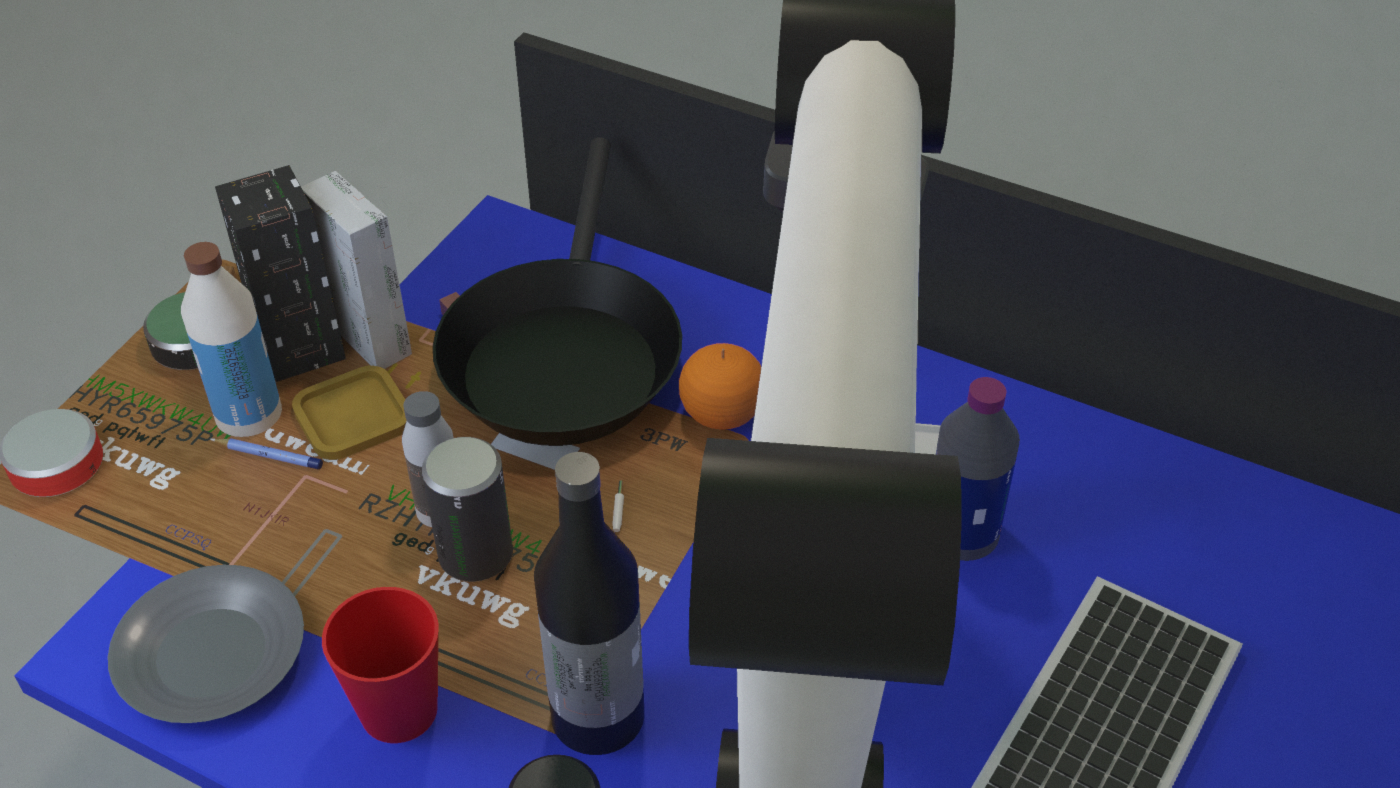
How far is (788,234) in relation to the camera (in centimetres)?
84.6

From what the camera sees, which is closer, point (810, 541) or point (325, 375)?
point (810, 541)

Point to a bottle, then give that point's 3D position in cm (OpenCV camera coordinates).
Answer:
[981,463], at (23.2, 5.7, 131.8)

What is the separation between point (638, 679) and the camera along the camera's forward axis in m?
1.238

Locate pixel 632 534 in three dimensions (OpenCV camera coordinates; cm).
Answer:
(-6.0, 12.6, 142.9)

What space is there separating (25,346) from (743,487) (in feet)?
7.814

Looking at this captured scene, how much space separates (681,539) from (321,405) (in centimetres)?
38.3

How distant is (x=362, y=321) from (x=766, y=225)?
453mm

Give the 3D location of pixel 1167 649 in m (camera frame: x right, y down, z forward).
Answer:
(0.387, 0.211, 1.323)

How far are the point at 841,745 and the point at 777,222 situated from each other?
3.192 ft

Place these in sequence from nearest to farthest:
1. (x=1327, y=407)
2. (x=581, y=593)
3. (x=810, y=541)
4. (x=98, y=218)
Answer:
(x=810, y=541) < (x=581, y=593) < (x=1327, y=407) < (x=98, y=218)

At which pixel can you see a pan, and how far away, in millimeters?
(560,340), 1597 millimeters

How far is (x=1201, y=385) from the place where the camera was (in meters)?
1.582

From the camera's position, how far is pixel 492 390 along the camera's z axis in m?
1.549

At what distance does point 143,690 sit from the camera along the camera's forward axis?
1299 mm

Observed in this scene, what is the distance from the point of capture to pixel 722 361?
147.4 centimetres

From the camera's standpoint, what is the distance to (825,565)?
0.638 meters

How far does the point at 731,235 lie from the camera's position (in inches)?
69.31

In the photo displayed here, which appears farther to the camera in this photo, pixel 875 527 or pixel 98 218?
pixel 98 218
